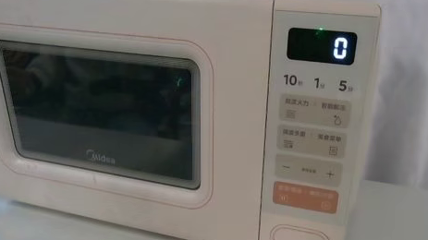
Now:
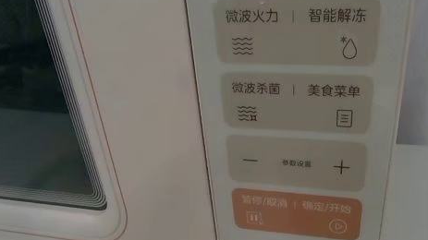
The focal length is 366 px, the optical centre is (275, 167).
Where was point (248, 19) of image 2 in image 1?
[295, 103]
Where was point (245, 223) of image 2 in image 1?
[277, 201]
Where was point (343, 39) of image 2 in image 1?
[335, 116]
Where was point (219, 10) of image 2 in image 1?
[282, 98]
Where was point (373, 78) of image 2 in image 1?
[347, 134]
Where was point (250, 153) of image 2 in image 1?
[286, 163]
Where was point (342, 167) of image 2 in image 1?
[330, 174]
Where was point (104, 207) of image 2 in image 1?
[197, 188]
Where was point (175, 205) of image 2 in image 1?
[241, 188]
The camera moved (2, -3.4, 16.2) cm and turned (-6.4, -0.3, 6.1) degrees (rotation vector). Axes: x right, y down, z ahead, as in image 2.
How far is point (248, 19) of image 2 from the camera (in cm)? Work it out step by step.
Same point in image 1: (295, 103)
Lens distortion: small
With the camera's turn undone = (295, 103) rotated by (6.4, 0.3, -6.1) degrees = (288, 58)
Disparity in x = 288 - 248 = 40 px
Pixels from centre = 288 - 275 = 13 px
Depth = (focal length * move right - pixels from centre * move ahead) / disparity = (366 * 2 - 13 * 16.2) / 40 = (732 - 210.6) / 40 = 521.4 / 40 = 13.0 cm
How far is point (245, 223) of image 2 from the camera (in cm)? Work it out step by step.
Same point in image 1: (277, 201)
Lens distortion: small
With the camera's turn undone = (277, 201) rotated by (6.4, 0.3, -6.1) degrees = (280, 160)
Disparity in y = 160 - 223 = -63 px
Pixels from centre = 160 - 167 = -7 px
Depth = (focal length * move down - pixels from centre * move ahead) / disparity = (366 * (-3.4) - (-7) * 16.2) / (-63) = (-1244.4 - (-113.4)) / (-63) = -1131 / (-63) = 18.0 cm
